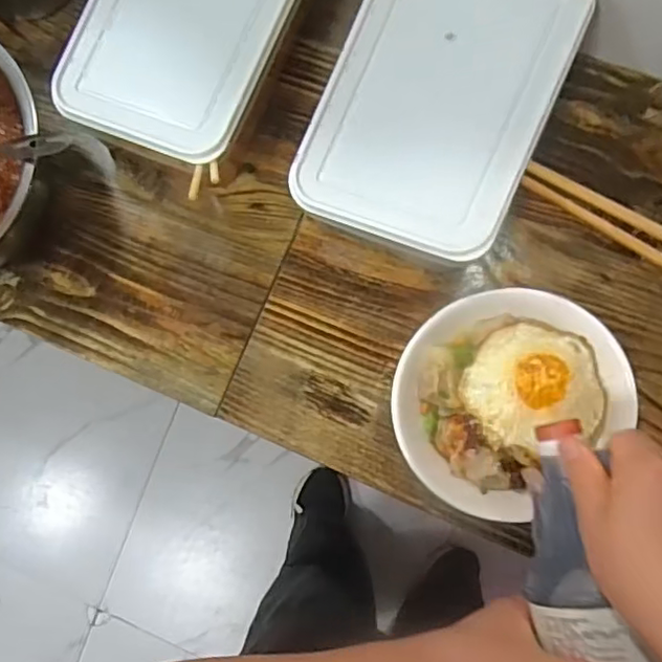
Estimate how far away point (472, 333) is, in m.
0.434
